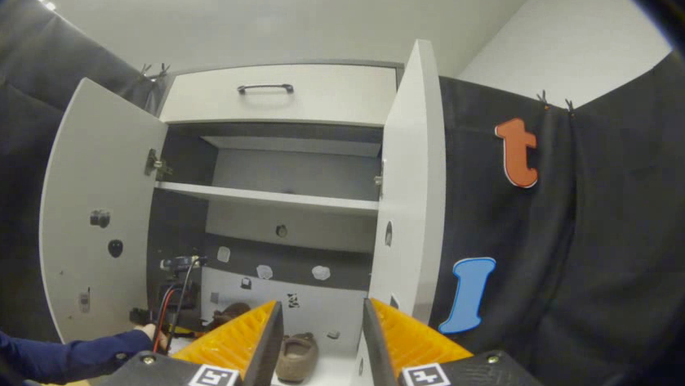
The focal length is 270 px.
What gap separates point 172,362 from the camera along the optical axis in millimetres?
58

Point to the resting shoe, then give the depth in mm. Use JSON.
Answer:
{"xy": [295, 356], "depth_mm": 529}

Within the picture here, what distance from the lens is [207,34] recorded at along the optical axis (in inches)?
50.89

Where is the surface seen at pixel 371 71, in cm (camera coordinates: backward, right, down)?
(-46.7, 6.0, -27.0)

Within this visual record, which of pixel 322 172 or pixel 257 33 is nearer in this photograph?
pixel 322 172

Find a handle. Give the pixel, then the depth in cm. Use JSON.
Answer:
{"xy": [266, 87], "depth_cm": 46.1}

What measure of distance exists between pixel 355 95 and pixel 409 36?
169.3 cm

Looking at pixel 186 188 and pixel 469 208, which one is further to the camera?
pixel 469 208

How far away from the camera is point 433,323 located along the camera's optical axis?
657 millimetres

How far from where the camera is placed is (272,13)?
1335 millimetres

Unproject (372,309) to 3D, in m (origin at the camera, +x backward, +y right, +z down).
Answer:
(-0.132, 0.018, 0.073)

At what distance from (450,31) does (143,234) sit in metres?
2.196

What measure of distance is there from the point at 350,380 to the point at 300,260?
15.46 inches

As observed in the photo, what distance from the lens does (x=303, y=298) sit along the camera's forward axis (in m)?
0.678

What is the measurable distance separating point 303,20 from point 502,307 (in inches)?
81.04

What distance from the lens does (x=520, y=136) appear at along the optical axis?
2.316 ft

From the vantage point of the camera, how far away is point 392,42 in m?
1.694

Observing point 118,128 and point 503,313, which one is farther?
point 503,313

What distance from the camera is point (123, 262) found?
14.26 inches

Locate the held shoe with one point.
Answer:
(229, 315)
